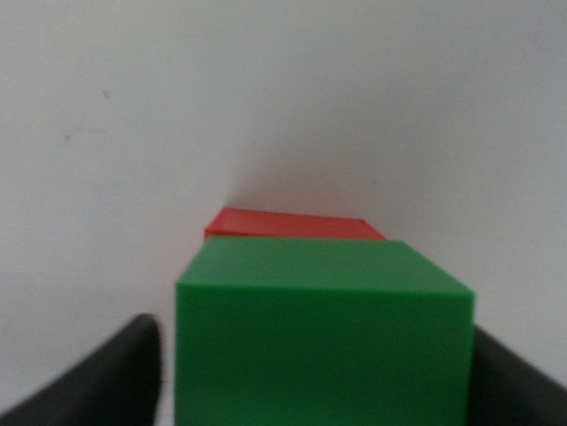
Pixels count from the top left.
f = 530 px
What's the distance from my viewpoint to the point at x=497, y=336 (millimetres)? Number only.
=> 188
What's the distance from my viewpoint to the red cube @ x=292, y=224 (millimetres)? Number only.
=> 171
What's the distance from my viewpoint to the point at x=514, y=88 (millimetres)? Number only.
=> 182
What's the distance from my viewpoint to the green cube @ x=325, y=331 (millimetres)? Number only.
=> 89
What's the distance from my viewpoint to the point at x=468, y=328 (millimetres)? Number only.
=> 100
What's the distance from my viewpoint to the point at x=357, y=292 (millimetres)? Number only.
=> 90
